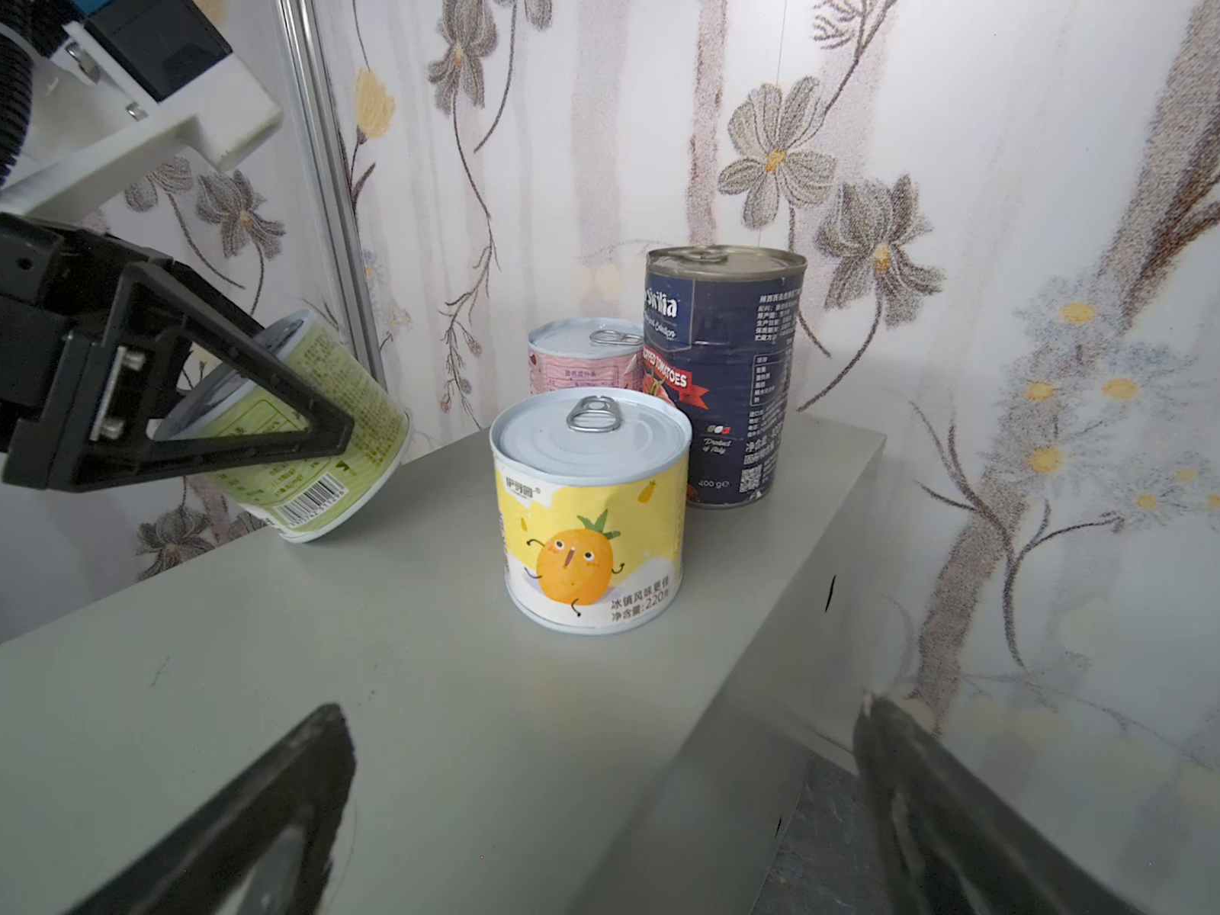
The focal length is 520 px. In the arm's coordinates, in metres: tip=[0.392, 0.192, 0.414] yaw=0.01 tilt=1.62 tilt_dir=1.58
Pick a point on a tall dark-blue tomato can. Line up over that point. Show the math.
Tall dark-blue tomato can: at (722, 293)
Where the gripper would land: below the picture
Offset right in the picture: about 0.052 m
Offset up in the picture: about 0.152 m
Picture right, in the arm's axes = (cos(yaw), sin(yaw)) = (cos(0.01), sin(0.01)) = (1.000, 0.010)
Picture up, in the arm's axes = (-sin(yaw), cos(yaw)) = (-0.010, 1.000)
Move = offset right * picture right + offset up * picture up = 0.052 * (1.000, 0.010) + 0.152 * (-0.010, 1.000) = (0.050, 0.153) m
New position = tip + move = (0.392, 0.192) + (0.050, 0.153) = (0.442, 0.345) m
Length of the move = sqrt(0.050^2 + 0.153^2) = 0.161 m
Lined up to begin with (within 0.02 m)? 0.161 >= 0.02, so no
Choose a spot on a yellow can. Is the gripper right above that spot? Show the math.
Yellow can: at (590, 449)
Where the gripper would land: below the picture
Offset right in the picture: about -0.002 m
Offset up in the picture: about 0.102 m
Picture right, in the arm's axes = (cos(yaw), sin(yaw)) = (cos(0.01), sin(0.01)) = (1.000, 0.010)
Picture up, in the arm's axes = (-sin(yaw), cos(yaw)) = (-0.010, 1.000)
Move = offset right * picture right + offset up * picture up = -0.002 * (1.000, 0.010) + 0.102 * (-0.010, 1.000) = (-0.003, 0.102) m
New position = tip + move = (0.392, 0.192) + (-0.003, 0.102) = (0.389, 0.294) m
Length of the move = sqrt((-0.003)^2 + 0.102^2) = 0.102 m
Lined up (within 0.02 m)? 0.102 >= 0.02, so no
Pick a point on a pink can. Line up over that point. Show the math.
Pink can: at (585, 351)
Where the gripper would land: below the picture
Offset right in the picture: about -0.007 m
Offset up in the picture: about 0.208 m
Picture right, in the arm's axes = (cos(yaw), sin(yaw)) = (cos(0.01), sin(0.01)) = (1.000, 0.010)
Picture up, in the arm's axes = (-sin(yaw), cos(yaw)) = (-0.010, 1.000)
Move = offset right * picture right + offset up * picture up = -0.007 * (1.000, 0.010) + 0.208 * (-0.010, 1.000) = (-0.009, 0.208) m
New position = tip + move = (0.392, 0.192) + (-0.009, 0.208) = (0.383, 0.400) m
Length of the move = sqrt((-0.009)^2 + 0.208^2) = 0.208 m
Lined up to begin with (within 0.02 m)? 0.208 >= 0.02, so no
